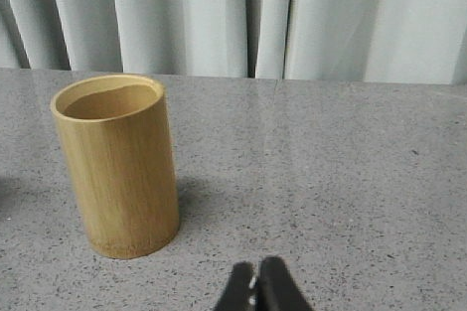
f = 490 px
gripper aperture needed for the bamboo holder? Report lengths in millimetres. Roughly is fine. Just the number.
76
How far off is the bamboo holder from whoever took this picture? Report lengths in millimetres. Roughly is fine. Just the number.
400
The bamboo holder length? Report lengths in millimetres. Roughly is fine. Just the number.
148
